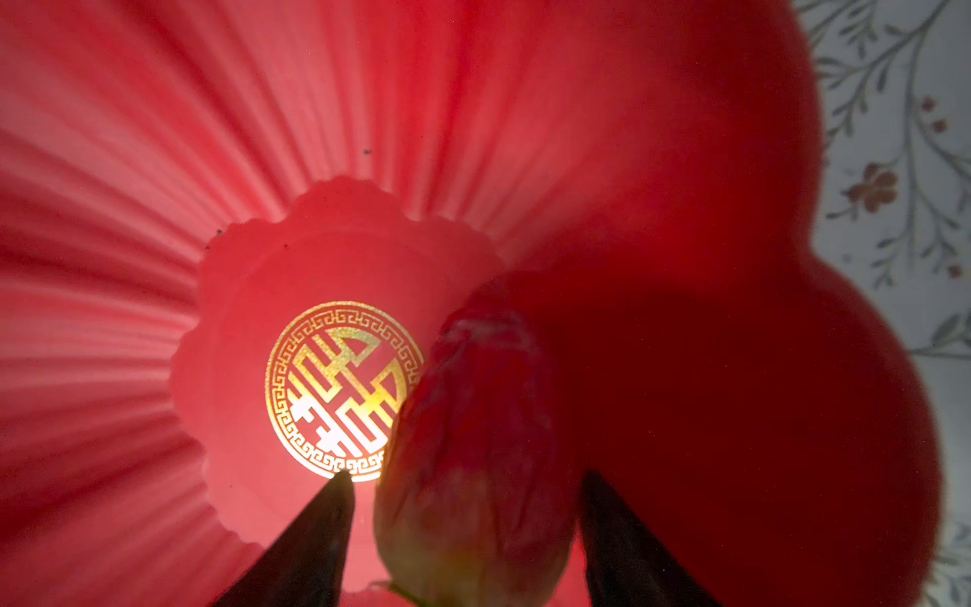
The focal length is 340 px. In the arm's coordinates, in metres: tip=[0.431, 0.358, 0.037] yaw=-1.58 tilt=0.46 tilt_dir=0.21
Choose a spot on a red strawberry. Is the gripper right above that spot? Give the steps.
Red strawberry: at (473, 420)
Going straight down, the gripper lands at: (464, 490)
Offset right in the picture: about 0.004 m
Offset up in the picture: about 0.024 m
Picture right, in the arm's axes = (cos(yaw), sin(yaw)) = (cos(-1.58), sin(-1.58)) = (-0.009, -1.000)
Picture up, in the arm's axes = (-sin(yaw), cos(yaw)) = (1.000, -0.009)
Move = offset right * picture right + offset up * picture up = 0.004 * (-0.009, -1.000) + 0.024 * (1.000, -0.009) = (0.024, -0.004) m
Goal = tip + move = (0.431, 0.358) + (0.024, -0.004) = (0.455, 0.354) m
Length of the move = sqrt(0.024^2 + (-0.004)^2) = 0.024 m
Lined up (within 0.02 m)? 0.024 >= 0.02, so no
